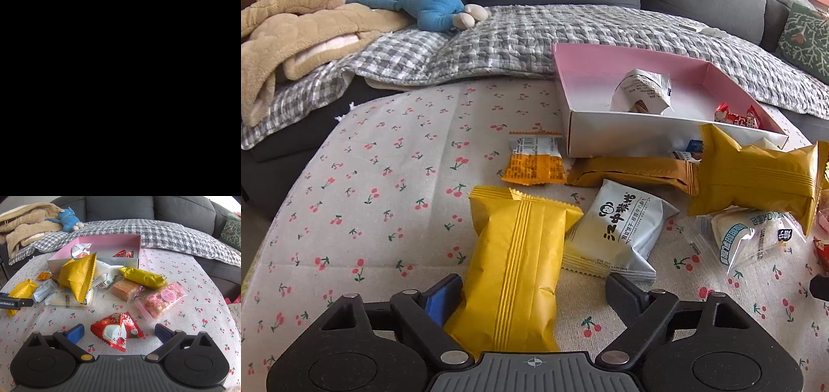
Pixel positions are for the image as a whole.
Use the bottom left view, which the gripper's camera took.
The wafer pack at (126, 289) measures 4 cm across.
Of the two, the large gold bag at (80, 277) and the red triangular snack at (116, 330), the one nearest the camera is the red triangular snack.
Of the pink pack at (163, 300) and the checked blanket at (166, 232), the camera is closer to the pink pack.
